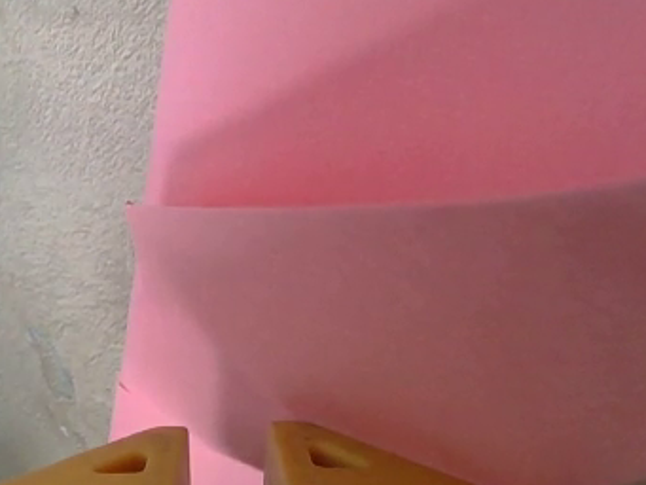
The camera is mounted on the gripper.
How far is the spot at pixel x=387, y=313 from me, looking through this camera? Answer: 0.08 metres
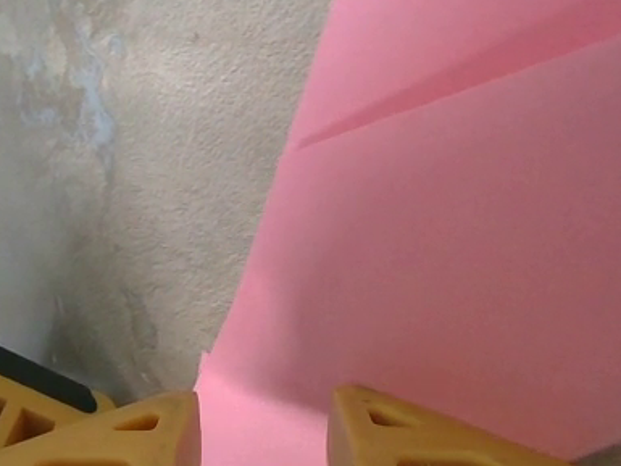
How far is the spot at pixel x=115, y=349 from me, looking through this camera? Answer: 0.15 metres
